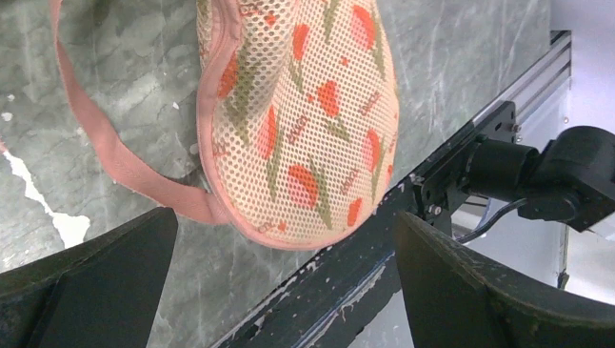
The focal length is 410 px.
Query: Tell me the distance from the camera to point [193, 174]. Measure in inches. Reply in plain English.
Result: Point [193, 174] sits about 9.9 in away.
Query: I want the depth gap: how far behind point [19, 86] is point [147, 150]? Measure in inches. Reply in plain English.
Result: Point [147, 150] is farther by 1.8 in.
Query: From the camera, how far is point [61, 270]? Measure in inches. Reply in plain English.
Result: Point [61, 270] sits about 3.4 in away.
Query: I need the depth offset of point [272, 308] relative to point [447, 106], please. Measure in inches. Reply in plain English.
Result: Looks like -3.9 in.
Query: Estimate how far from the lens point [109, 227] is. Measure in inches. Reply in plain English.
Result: Around 8.9 in.
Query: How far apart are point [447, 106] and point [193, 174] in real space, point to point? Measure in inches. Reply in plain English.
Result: Somewhere around 11.1 in.
